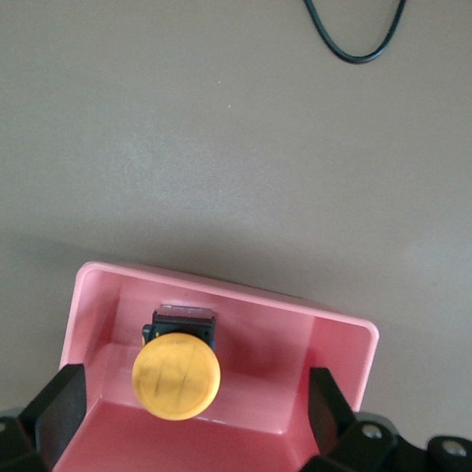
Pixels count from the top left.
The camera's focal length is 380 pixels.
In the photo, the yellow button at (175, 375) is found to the left of the gripper.
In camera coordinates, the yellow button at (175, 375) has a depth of 6 inches.
